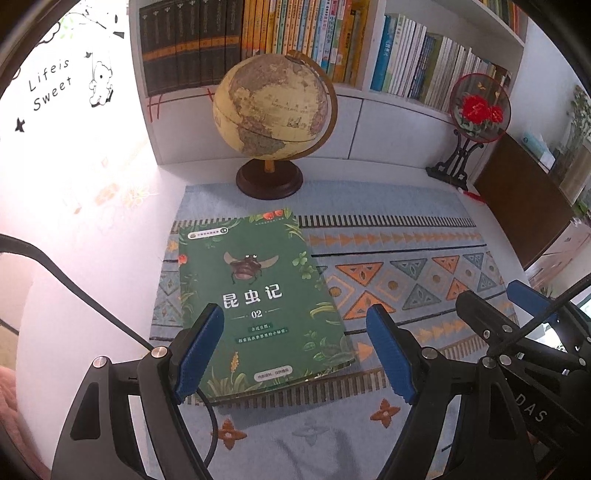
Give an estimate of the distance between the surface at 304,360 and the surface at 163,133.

52.9 cm

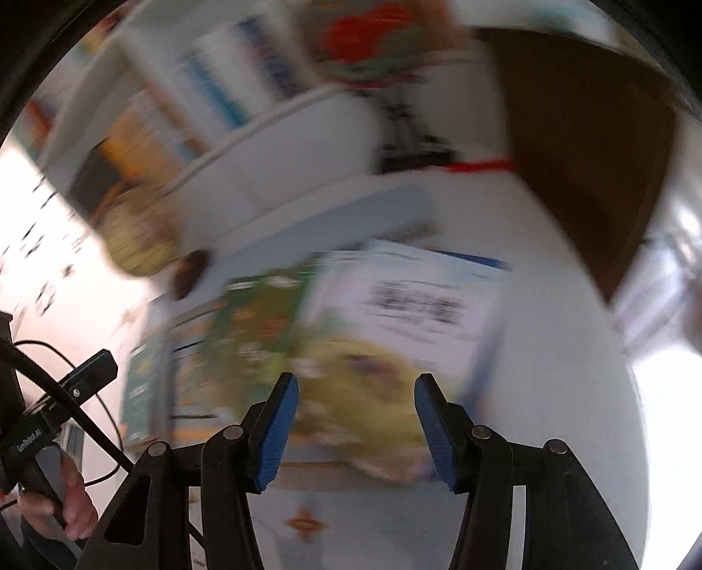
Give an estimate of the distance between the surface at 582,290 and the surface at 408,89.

36.1 cm

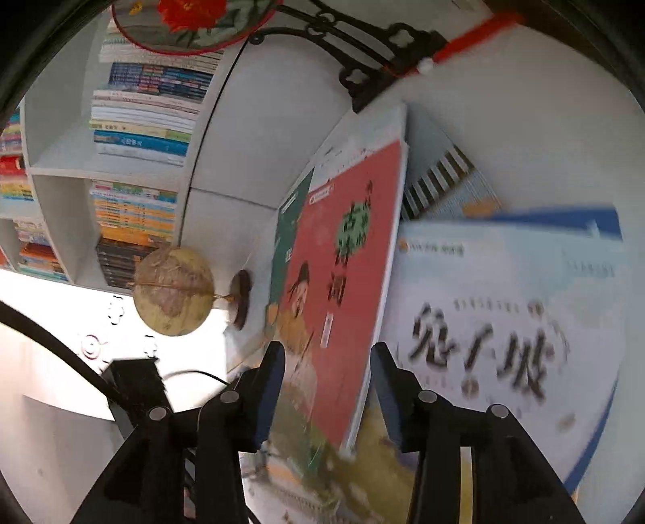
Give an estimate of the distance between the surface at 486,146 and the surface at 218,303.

76.1 cm

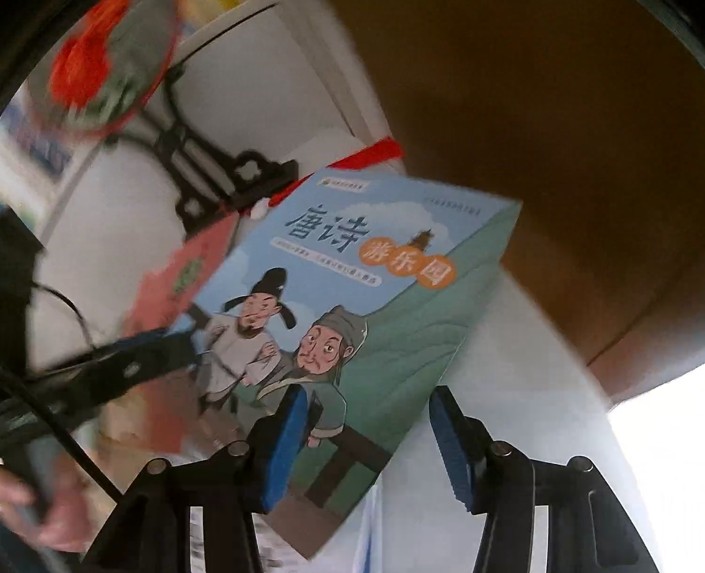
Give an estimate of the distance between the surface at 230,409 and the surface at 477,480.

12.8 cm

